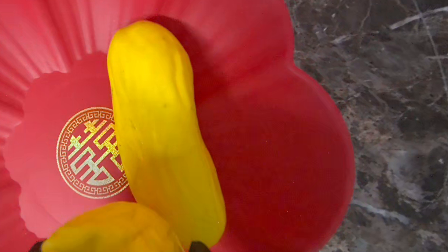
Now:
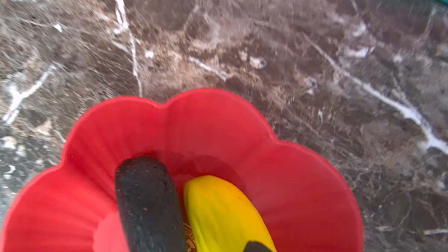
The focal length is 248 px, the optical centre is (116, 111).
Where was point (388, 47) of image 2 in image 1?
out of view
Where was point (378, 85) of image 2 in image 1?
out of view
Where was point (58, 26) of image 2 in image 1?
out of view
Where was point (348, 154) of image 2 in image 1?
out of view
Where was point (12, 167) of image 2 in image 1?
out of view
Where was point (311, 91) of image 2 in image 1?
out of view
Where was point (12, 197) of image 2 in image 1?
out of view
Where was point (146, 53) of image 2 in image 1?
out of view
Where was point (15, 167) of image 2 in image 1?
out of view
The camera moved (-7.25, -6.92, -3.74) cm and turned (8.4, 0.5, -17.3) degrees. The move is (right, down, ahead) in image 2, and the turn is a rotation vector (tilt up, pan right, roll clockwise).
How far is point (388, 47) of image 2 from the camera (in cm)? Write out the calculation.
In image 1: out of view, so can't triangulate
Estimated depth ≈ 25.8 cm
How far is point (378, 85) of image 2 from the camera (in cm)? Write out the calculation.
In image 1: out of view, so can't triangulate
Estimated depth ≈ 24.8 cm
